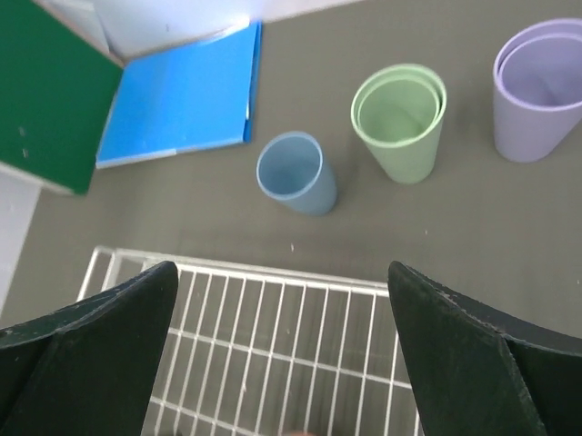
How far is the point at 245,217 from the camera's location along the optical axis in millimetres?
517

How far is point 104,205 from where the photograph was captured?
2.108 feet

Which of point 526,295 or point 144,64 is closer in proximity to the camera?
point 526,295

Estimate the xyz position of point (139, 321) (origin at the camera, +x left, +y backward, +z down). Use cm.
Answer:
(4.7, -11.0, 3.1)

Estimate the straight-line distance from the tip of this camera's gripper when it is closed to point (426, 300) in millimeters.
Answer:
60

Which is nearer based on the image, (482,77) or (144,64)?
(482,77)

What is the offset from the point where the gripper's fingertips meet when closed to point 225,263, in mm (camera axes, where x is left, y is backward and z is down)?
(88, -354, 40)

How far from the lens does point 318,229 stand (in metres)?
0.468

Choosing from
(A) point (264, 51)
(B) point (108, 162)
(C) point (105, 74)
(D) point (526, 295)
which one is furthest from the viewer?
(C) point (105, 74)

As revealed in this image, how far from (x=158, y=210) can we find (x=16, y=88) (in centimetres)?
29.6

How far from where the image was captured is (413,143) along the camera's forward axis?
0.322 m

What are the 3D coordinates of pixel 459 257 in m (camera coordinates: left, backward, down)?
(-0.187, -0.393, 0.040)

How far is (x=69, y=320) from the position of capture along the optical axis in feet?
0.276

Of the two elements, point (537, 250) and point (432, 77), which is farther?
point (537, 250)

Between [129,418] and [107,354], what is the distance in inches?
1.07

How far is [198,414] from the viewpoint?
44.8 cm

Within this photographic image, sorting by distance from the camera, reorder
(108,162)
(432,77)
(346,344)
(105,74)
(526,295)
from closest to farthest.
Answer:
(432,77) < (526,295) < (346,344) < (108,162) < (105,74)

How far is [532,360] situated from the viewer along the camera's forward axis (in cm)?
6.3

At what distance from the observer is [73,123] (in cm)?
64.8

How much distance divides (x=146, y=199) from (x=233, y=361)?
31.3 cm

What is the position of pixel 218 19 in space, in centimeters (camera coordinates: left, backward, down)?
(12.9, -63.1, -36.0)

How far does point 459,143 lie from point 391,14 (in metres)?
0.239

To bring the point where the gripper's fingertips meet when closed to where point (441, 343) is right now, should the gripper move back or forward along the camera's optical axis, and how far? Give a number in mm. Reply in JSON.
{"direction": "back", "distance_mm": 50}

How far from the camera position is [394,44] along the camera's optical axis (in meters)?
0.506

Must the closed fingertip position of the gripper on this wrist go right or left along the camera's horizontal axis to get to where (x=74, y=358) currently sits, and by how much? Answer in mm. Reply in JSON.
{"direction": "left", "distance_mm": 43}

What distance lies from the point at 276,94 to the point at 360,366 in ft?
1.354

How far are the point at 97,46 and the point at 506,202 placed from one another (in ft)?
2.498
